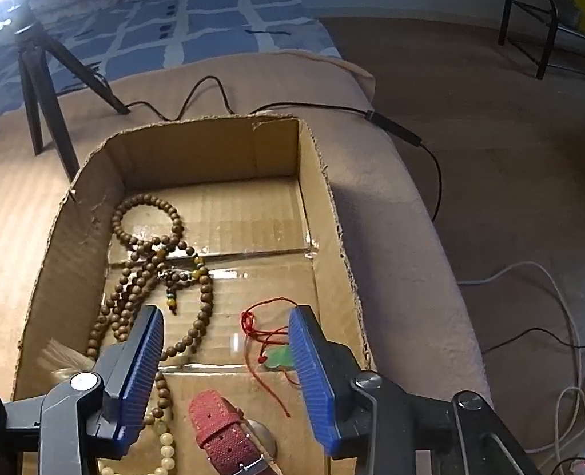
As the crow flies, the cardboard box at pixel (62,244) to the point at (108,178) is 3 inches.
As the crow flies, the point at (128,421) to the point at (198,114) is 14 inches.
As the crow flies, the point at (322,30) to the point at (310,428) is 23 inches.
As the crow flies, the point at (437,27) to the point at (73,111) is 63 inches.
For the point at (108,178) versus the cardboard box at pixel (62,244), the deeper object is the point at (108,178).
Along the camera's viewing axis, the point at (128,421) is 3 inches out.
